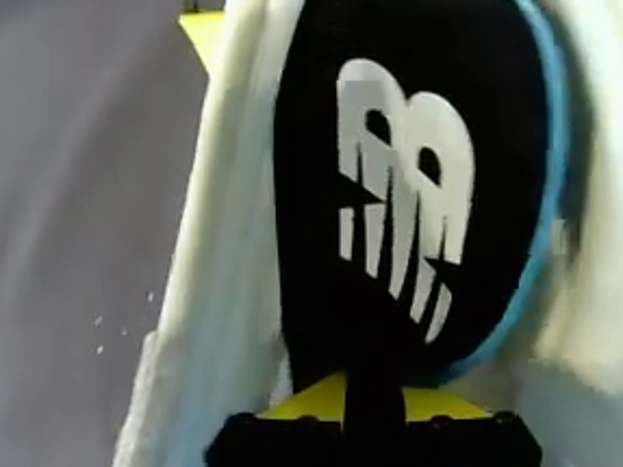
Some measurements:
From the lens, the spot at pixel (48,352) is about 6.6 in away.
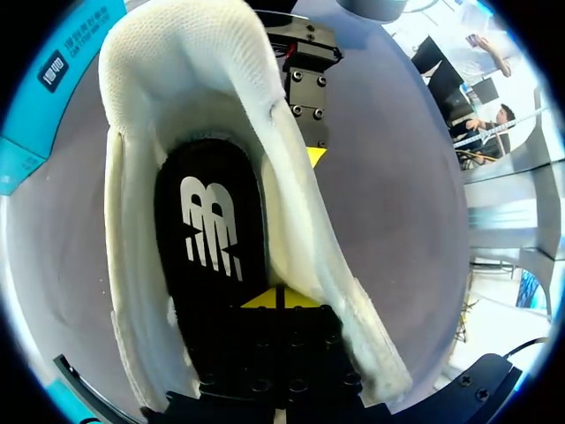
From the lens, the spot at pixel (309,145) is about 3.3 in away.
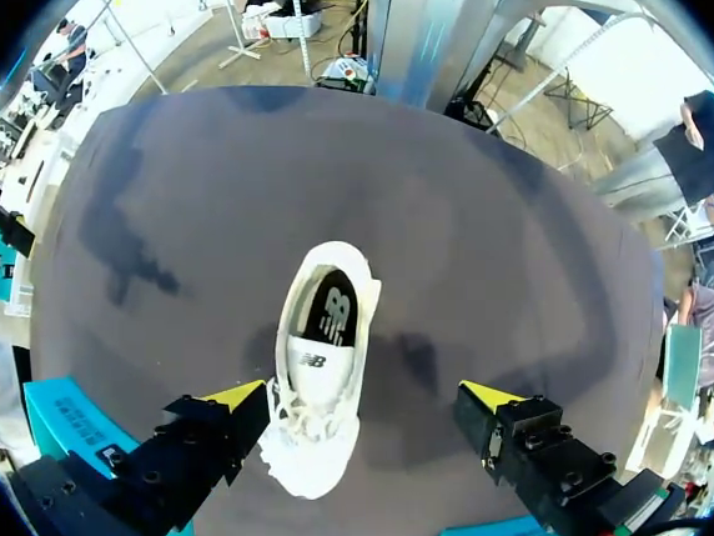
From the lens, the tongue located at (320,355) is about 8.0 in away.
